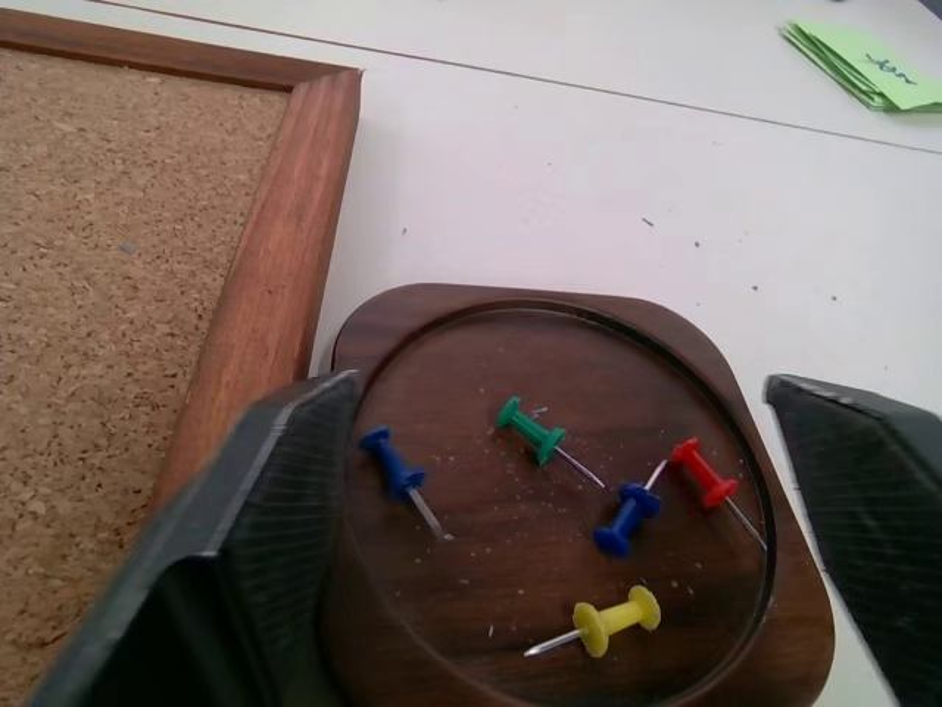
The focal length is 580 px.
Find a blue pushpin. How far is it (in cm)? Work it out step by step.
Location: (404, 479)
Edges: (367, 433), (451, 538)
Span in the image = √((451 − 367)² + (538 − 433)²) = 134 px
Physical span ≈ 2.4 cm
Depth = focal length × physical span / span in the image = 580 × 2.4 / 134 = 10.4 cm
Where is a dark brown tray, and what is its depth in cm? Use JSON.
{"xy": [626, 374], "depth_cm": 13.8}
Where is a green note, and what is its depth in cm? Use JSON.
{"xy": [872, 72], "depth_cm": 31.3}
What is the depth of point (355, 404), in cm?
11.0
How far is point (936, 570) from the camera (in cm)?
6.3
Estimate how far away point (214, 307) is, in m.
0.118
